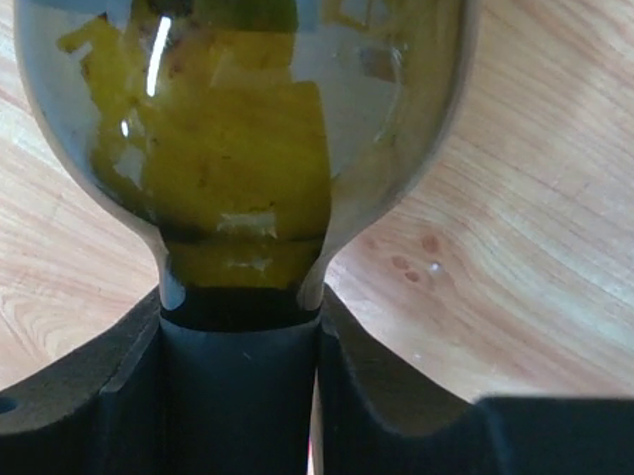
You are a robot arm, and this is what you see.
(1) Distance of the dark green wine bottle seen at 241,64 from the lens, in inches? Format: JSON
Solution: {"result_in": 3.2}
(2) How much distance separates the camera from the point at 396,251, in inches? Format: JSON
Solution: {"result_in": 7.4}
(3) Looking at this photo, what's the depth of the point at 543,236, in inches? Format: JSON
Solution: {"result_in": 6.8}
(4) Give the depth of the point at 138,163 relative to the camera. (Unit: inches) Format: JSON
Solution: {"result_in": 3.5}
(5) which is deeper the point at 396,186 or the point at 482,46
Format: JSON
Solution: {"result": "point at 482,46"}
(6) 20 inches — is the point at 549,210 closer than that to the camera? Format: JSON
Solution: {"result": true}
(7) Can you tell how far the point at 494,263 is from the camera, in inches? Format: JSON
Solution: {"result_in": 7.0}
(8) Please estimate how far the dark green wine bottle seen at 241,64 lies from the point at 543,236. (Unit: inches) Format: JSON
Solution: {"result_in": 4.6}
